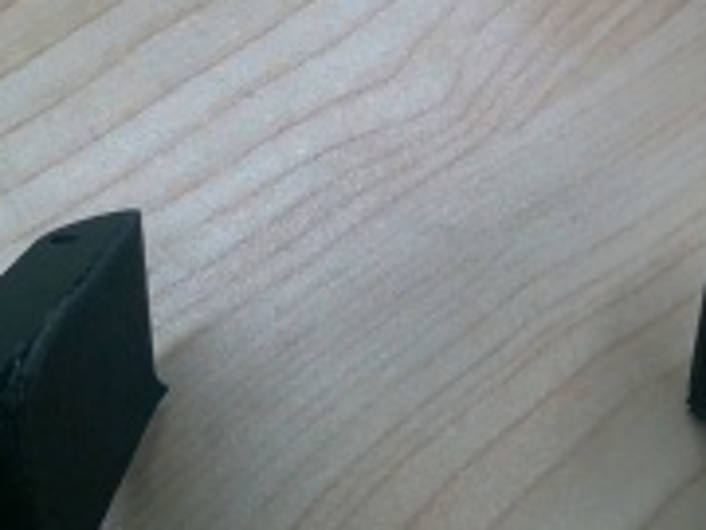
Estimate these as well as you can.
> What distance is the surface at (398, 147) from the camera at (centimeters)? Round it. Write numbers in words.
twelve centimetres
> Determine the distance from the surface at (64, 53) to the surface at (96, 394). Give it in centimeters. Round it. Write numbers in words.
seven centimetres
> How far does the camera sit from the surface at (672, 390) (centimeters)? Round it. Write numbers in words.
ten centimetres
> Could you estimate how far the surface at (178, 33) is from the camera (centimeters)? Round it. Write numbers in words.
thirteen centimetres
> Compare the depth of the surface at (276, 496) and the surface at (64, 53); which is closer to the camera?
the surface at (276, 496)
